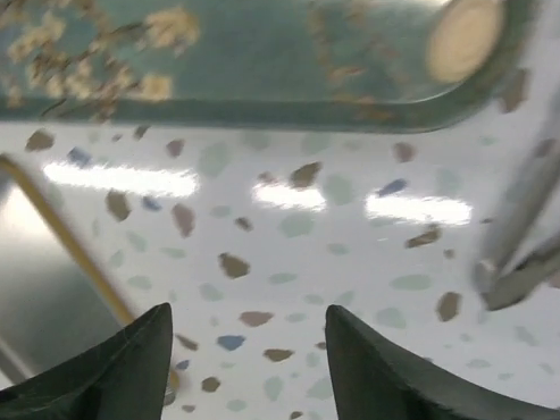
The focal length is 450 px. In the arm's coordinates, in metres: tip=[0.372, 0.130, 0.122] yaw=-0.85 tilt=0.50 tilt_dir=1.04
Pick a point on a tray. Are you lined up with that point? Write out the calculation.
Tray: pixel (302, 56)
Spot straight below the gripper: (283, 216)
Offset right in the picture ≈ 0.008 m
Offset up in the picture ≈ 0.082 m
Picture right, in the arm's axes = (cos(yaw), sin(yaw)) = (cos(-0.85), sin(-0.85)) = (0.660, -0.751)
Picture up, in the arm's axes = (-sin(yaw), cos(yaw)) = (0.751, 0.660)
Move = offset right · picture right + offset up · picture up = 0.008 · (0.660, -0.751) + 0.082 · (0.751, 0.660) = (0.067, 0.048) m
Goal = tip + move = (0.372, 0.130) + (0.067, 0.048) = (0.439, 0.178) m
Distance to move = √(0.067² + 0.048²) = 0.082 m
Lined up (within 0.02 m)? 0.082 ≥ 0.02, so no
